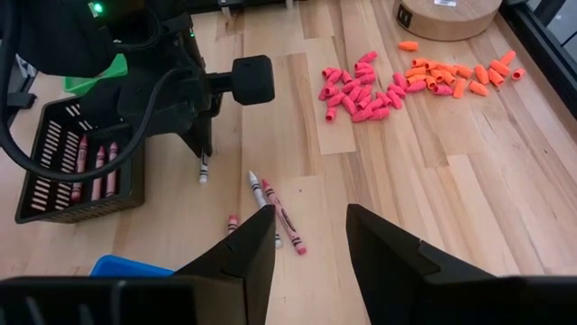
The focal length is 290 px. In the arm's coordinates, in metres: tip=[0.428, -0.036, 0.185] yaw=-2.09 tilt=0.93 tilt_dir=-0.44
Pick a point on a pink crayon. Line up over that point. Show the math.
Pink crayon: at (289, 228)
Spot straight below the gripper: (317, 295)
Gap right in the picture ≈ -0.024 m
Gap up in the picture ≈ 0.061 m
Picture right, in the arm's axes = (cos(yaw), sin(yaw)) = (cos(-2.09), sin(-2.09)) = (-0.496, -0.868)
Picture up, in the arm's axes = (-sin(yaw), cos(yaw)) = (0.868, -0.496)
Move = gap right · picture right + gap up · picture up = -0.024 · (-0.496, -0.868) + 0.061 · (0.868, -0.496) = (0.065, -0.009) m
Target = tip + move = (0.428, -0.036) + (0.065, -0.009) = (0.493, -0.045) m
Length of the move = √(0.065² + (-0.009)²) = 0.066 m
Lined up before the move (within 0.02 m)? 0.066 ≥ 0.02, so no
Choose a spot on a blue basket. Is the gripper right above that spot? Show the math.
Blue basket: at (113, 265)
Spot straight below the gripper: (317, 295)
Gap right in the picture ≈ -0.170 m
Gap up in the picture ≈ 0.016 m
Picture right, in the arm's axes = (cos(yaw), sin(yaw)) = (cos(-2.09), sin(-2.09)) = (-0.496, -0.868)
Picture up, in the arm's axes = (-sin(yaw), cos(yaw)) = (0.868, -0.496)
Move = gap right · picture right + gap up · picture up = -0.170 · (-0.496, -0.868) + 0.016 · (0.868, -0.496) = (0.098, 0.140) m
Target = tip + move = (0.428, -0.036) + (0.098, 0.140) = (0.526, 0.104) m
Length of the move = √(0.098² + 0.140²) = 0.171 m
Lined up (within 0.02 m)? 0.171 ≥ 0.02, so no
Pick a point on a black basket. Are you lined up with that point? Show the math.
Black basket: at (45, 204)
Spot straight below the gripper: (317, 295)
Gap right in the picture ≈ -0.281 m
Gap up in the picture ≈ 0.085 m
Picture right, in the arm's axes = (cos(yaw), sin(yaw)) = (cos(-2.09), sin(-2.09)) = (-0.496, -0.868)
Picture up, in the arm's axes = (-sin(yaw), cos(yaw)) = (0.868, -0.496)
Move = gap right · picture right + gap up · picture up = -0.281 · (-0.496, -0.868) + 0.085 · (0.868, -0.496) = (0.213, 0.202) m
Target = tip + move = (0.428, -0.036) + (0.213, 0.202) = (0.641, 0.166) m
Length of the move = √(0.213² + 0.202²) = 0.294 m
Lined up (within 0.02 m)? 0.294 ≥ 0.02, so no
